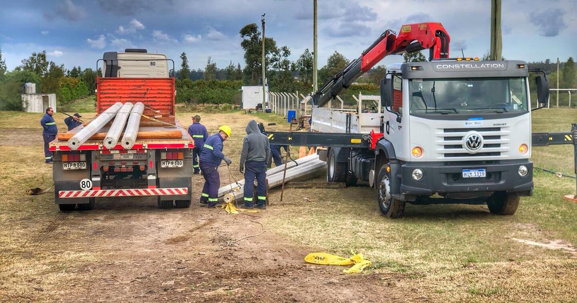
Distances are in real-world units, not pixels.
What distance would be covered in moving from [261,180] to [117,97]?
6234 mm

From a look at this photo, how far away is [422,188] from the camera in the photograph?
998 cm

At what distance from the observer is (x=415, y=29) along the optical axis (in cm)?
1281

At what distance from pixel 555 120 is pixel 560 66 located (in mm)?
27774

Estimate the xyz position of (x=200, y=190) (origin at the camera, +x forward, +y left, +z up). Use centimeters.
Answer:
(1463, 212, -93)

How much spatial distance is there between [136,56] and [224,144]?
28.8 ft

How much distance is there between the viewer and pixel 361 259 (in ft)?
25.7

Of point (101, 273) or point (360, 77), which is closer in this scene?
point (101, 273)

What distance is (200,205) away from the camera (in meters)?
12.5

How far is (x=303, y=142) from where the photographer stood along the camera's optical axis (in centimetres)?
1247

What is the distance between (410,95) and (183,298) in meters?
5.39

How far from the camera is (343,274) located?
7324 mm

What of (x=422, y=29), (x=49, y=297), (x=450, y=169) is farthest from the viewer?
(x=422, y=29)

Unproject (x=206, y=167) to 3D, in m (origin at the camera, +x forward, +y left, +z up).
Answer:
(12.16, 1.63, -0.32)

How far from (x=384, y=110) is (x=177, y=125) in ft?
18.5

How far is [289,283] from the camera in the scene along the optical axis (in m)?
6.95

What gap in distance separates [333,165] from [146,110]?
16.7ft

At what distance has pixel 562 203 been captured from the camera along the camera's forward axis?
39.3 feet

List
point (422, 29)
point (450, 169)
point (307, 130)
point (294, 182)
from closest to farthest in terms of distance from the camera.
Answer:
point (450, 169) < point (422, 29) < point (294, 182) < point (307, 130)

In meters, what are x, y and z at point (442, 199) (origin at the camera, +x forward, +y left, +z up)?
(10.84, -2.74, -0.85)

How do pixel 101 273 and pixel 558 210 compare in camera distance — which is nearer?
pixel 101 273

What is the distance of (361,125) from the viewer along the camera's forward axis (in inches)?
508
